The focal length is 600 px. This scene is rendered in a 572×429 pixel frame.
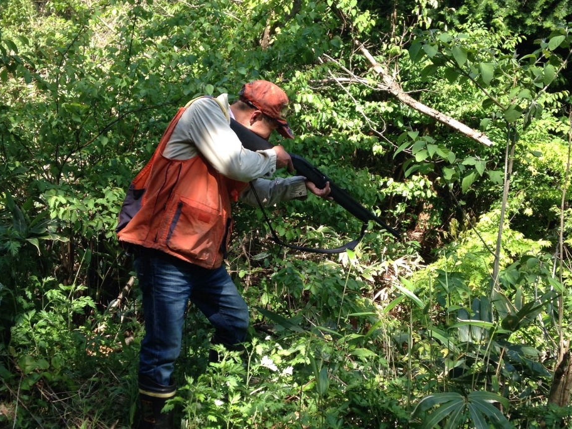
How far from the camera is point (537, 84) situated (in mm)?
3064

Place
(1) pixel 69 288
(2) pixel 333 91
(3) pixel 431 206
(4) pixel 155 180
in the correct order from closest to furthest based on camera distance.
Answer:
(4) pixel 155 180 < (1) pixel 69 288 < (2) pixel 333 91 < (3) pixel 431 206

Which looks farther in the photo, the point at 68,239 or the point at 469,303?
the point at 68,239

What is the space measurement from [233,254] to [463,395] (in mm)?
2755

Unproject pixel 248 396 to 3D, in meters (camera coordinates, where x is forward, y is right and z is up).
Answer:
(3.02, -0.19, -0.91)

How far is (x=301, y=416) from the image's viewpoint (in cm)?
287

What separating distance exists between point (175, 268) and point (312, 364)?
2.73ft

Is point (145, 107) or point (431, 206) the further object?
point (431, 206)

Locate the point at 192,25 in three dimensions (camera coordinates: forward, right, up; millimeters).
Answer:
(4795, -742, 1506)

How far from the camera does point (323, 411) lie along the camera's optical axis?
2.86 metres

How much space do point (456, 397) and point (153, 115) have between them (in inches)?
123

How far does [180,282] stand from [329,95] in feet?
20.7

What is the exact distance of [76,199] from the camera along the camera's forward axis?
4015 mm

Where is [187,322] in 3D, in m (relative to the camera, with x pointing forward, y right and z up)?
(4.30, -0.71, -0.77)

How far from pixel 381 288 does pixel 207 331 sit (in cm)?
318

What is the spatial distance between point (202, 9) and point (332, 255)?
8.41 ft

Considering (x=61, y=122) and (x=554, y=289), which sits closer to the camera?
(x=554, y=289)

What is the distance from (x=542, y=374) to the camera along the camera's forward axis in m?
3.02

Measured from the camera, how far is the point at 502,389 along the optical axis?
3000mm

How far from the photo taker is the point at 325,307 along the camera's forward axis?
4.25m

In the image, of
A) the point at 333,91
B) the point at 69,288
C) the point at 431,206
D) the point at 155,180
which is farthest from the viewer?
the point at 431,206

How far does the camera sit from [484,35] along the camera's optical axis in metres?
9.25

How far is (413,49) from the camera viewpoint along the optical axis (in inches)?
112
